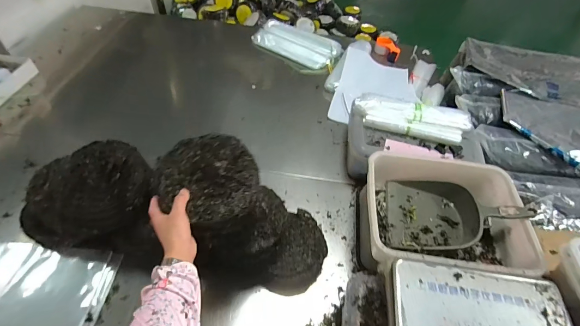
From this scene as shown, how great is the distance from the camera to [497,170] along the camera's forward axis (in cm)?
85.1

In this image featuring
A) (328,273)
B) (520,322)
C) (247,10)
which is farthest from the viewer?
(247,10)

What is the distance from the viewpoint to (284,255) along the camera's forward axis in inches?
31.88

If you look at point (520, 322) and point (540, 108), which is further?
point (540, 108)

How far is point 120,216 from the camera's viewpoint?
711 millimetres

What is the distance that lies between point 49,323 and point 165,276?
55.1 centimetres

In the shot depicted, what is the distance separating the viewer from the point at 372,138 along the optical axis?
1.00 meters

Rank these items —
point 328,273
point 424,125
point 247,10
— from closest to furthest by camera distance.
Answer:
point 328,273 < point 424,125 < point 247,10

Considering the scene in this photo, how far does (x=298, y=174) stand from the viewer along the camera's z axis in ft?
3.54

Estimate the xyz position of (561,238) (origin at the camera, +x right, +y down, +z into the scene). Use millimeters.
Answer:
(702, 196, 794)

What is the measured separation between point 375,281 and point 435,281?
14.8 centimetres

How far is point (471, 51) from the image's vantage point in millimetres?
1371

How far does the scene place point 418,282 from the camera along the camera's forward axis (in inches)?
23.38

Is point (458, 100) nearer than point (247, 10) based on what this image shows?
Yes

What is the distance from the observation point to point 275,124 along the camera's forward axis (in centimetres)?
123.5

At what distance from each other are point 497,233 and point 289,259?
1.860ft

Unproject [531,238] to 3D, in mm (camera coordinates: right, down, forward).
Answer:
(578, 181, 735)

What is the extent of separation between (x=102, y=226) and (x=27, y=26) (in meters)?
1.35

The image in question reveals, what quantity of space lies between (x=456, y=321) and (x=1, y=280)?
115.4 centimetres

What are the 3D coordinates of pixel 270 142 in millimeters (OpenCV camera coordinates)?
(-74, -80, 1165)

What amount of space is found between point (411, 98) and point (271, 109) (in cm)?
62.7

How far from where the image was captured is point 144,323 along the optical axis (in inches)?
15.15

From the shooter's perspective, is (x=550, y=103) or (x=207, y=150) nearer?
(x=207, y=150)
